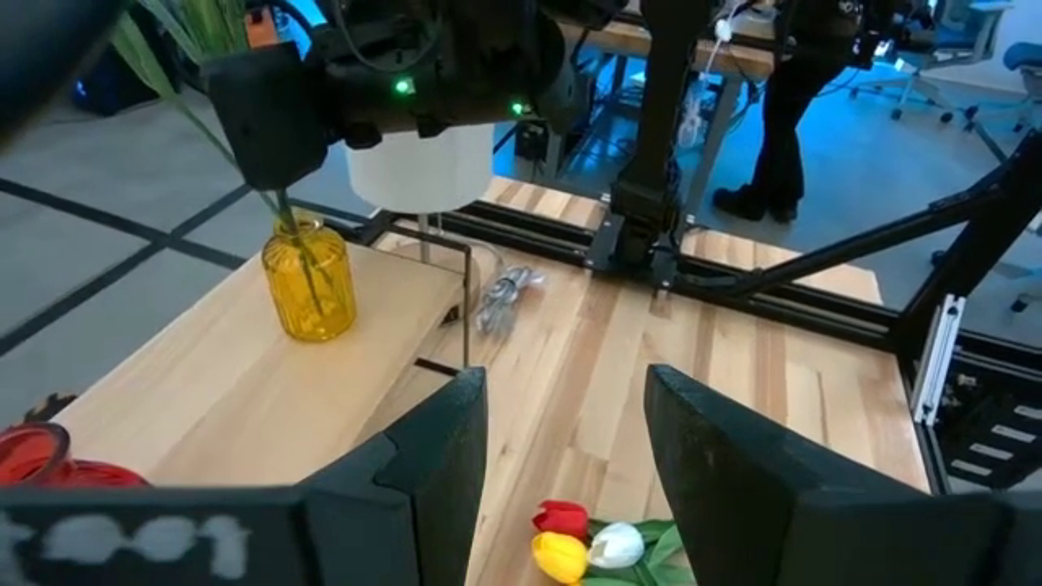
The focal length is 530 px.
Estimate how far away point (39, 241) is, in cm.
200.6
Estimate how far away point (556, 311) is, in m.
0.695
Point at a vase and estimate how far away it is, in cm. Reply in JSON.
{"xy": [305, 251], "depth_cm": 38.4}
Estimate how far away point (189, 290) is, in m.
1.883
